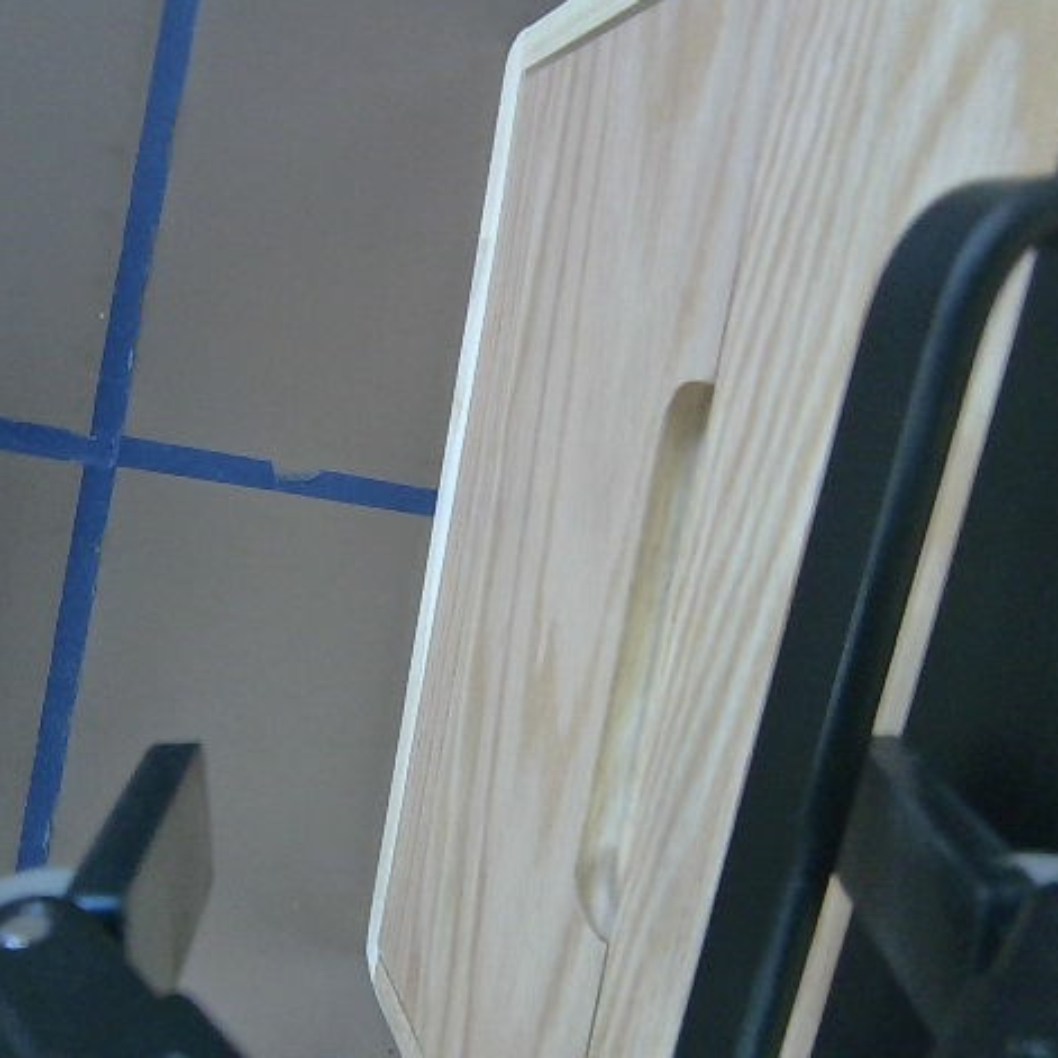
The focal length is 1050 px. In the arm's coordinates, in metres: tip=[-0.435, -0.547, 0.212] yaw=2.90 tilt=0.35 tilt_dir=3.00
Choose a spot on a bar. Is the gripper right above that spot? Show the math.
Bar: pixel (879, 654)
Where the gripper would land: (286, 535)
Error right in the picture ≈ 0.026 m
Error up in the picture ≈ 0.028 m, after correcting for the viewing angle (in raw pixels, the point is below the landing spot)
Picture right, in the arm's axes = (cos(yaw), sin(yaw)) = (cos(2.90), sin(2.90)) = (-0.971, 0.239)
Picture up, in the arm's axes = (-sin(yaw), cos(yaw)) = (-0.239, -0.971)
Move = error right · picture right + error up · picture up = 0.026 · (-0.971, 0.239) + 0.028 · (-0.239, -0.971) = (-0.032, -0.021) m
New position = tip + move = (-0.435, -0.547) + (-0.032, -0.021) = (-0.467, -0.568) m
Length of the move = √((-0.032)² + (-0.021)²) = 0.038 m
Lined up (within 0.02 m)? 0.038 ≥ 0.02, so no
